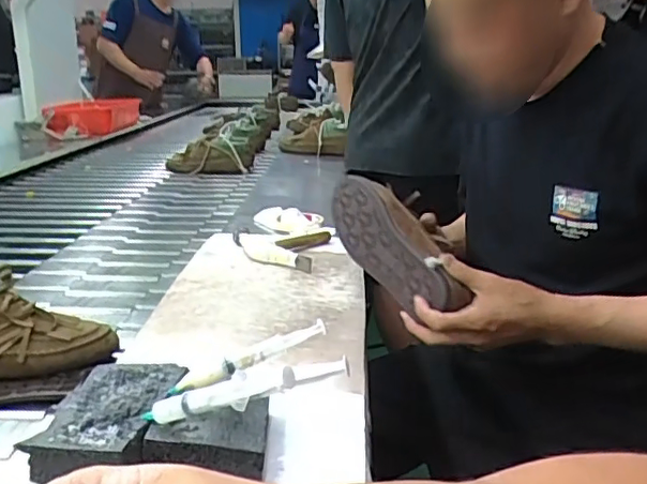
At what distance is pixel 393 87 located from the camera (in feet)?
4.983

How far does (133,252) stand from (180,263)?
12.9cm

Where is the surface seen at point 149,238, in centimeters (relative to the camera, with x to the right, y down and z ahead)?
(-35.6, -0.8, 126.6)

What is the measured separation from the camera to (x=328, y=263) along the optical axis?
0.916 m

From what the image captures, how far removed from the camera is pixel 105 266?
3.522 ft

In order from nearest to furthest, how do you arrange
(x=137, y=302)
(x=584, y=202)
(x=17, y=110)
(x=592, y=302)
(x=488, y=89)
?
(x=592, y=302), (x=584, y=202), (x=488, y=89), (x=137, y=302), (x=17, y=110)

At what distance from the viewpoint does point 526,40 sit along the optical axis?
782mm

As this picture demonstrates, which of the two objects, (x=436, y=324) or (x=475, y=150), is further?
(x=475, y=150)

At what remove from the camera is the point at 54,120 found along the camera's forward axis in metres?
2.458

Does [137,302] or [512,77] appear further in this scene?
[137,302]

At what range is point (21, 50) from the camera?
2252 mm

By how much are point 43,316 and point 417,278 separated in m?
0.427

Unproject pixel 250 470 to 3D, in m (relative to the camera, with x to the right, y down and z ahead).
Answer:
(-0.053, 0.164, 0.445)

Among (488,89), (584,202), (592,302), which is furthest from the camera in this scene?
(488,89)

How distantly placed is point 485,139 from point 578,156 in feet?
0.369

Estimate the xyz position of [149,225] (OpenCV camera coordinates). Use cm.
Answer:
(-37.5, -3.6, 133.3)

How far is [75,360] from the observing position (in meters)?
0.691

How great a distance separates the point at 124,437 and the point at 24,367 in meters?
0.296

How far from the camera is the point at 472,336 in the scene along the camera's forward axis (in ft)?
2.176

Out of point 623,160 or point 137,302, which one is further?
point 137,302

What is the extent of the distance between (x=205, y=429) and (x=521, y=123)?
1.710 feet

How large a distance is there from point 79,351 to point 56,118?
2055mm

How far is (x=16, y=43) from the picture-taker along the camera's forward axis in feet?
7.292
